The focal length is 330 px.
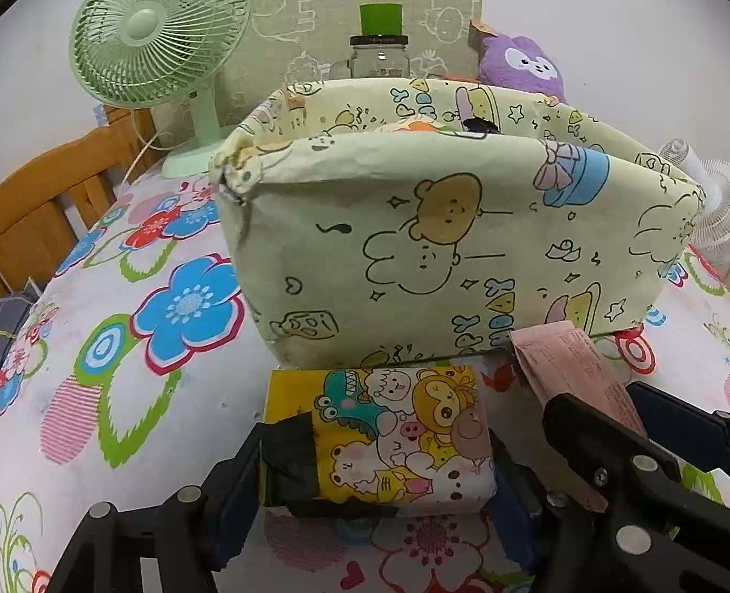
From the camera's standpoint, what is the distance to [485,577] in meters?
0.076

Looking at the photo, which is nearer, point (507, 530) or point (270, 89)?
point (507, 530)

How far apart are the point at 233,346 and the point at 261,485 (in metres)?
0.084

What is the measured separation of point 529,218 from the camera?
87mm

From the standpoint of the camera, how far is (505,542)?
0.066m

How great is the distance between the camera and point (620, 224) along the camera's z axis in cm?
8.8

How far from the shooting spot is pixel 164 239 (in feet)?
0.801

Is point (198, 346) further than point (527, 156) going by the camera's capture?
Yes

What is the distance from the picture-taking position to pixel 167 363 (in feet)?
0.490

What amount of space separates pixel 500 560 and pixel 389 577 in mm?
39

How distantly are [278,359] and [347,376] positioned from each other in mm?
33

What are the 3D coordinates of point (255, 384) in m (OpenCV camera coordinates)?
(-0.049, 0.038, 0.139)

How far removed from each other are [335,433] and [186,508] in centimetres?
5.1

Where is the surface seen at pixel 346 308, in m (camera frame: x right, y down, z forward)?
(-0.006, 0.004, 0.105)

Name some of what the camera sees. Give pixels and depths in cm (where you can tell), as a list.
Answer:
- wooden chair [34,209]
- pale green cartoon-print fabric bin [439,246]: 9.3 cm
- yellow cartoon tissue pack [390,435]: 9.5 cm

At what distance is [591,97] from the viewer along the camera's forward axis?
455 mm

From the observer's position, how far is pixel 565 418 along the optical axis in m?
0.083
